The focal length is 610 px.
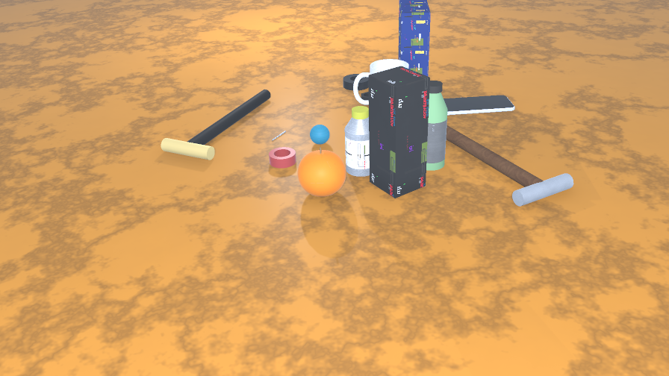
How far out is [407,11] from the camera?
1300 millimetres

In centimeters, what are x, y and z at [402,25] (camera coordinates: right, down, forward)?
(14.3, -34.4, 130.4)

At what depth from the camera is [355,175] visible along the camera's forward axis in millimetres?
1117

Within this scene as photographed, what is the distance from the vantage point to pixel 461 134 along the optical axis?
3.906ft

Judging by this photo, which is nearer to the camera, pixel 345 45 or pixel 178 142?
pixel 178 142

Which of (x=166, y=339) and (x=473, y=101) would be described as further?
(x=473, y=101)

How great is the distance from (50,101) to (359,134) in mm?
861

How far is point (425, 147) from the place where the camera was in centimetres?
103.5

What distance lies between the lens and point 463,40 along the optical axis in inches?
70.40

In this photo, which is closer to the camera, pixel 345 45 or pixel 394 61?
pixel 394 61

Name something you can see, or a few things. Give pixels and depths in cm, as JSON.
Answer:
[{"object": "ball", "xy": [319, 134], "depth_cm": 121.0}, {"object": "box", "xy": [398, 130], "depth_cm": 98.2}, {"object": "phone", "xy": [478, 104], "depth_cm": 135.6}, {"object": "hammer", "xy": [512, 171], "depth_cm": 106.7}]

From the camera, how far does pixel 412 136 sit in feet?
3.302

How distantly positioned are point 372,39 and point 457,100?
53.4 cm

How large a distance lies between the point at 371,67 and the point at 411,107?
0.347 metres

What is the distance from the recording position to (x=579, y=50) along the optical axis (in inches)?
65.84

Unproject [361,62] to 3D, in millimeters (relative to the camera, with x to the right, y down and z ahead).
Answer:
(72, -339, 1659)

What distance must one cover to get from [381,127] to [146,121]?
0.615 metres

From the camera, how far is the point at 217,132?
1274mm
